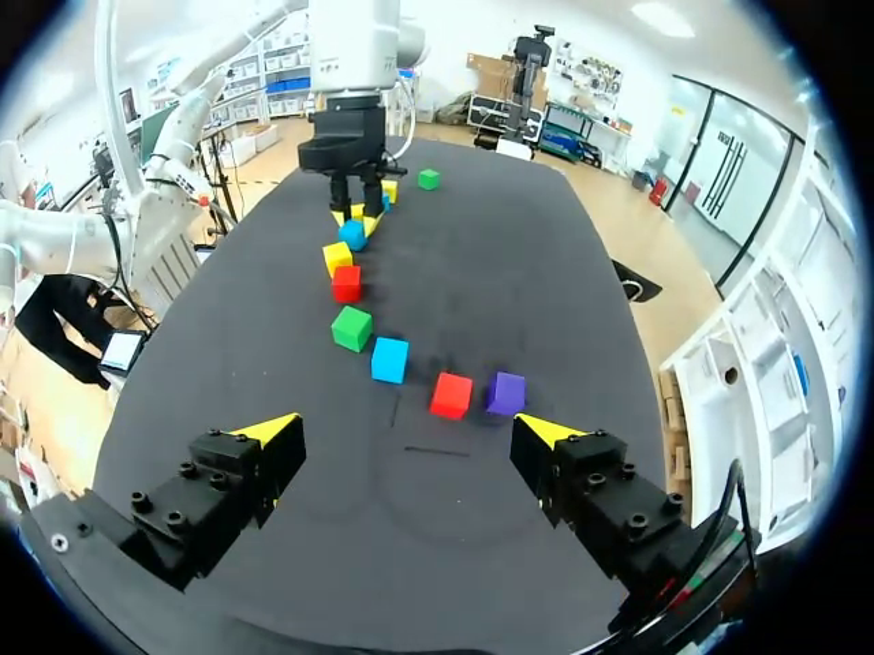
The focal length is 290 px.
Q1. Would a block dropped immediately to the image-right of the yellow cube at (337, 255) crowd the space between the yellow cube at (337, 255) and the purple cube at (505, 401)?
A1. yes

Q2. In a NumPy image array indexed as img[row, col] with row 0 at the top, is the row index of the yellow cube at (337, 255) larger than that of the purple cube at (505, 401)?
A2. no

